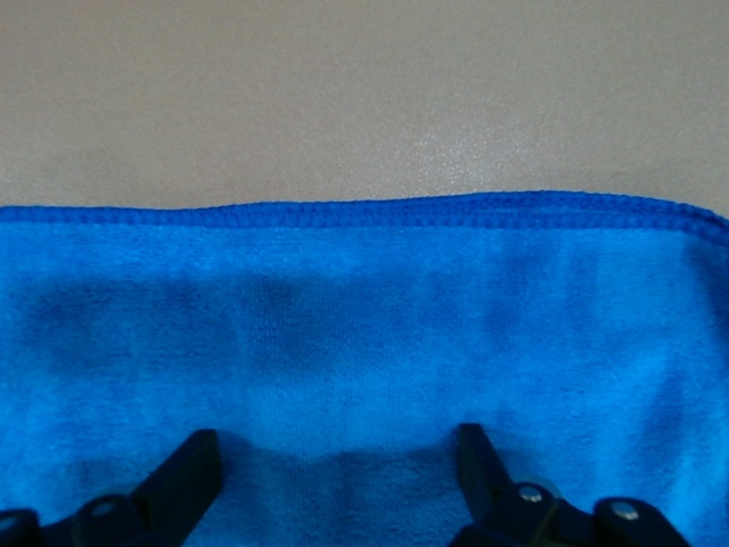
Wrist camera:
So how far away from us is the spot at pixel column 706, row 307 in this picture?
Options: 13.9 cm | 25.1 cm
13.9 cm
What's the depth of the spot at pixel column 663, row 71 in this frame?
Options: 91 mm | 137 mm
137 mm
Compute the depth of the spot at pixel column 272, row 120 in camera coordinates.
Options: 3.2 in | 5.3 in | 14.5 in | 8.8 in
5.3 in
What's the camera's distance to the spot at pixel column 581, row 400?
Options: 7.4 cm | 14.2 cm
14.2 cm
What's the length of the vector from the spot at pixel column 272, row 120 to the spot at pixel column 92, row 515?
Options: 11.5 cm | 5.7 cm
11.5 cm
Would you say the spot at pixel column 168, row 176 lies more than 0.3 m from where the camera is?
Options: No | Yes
No
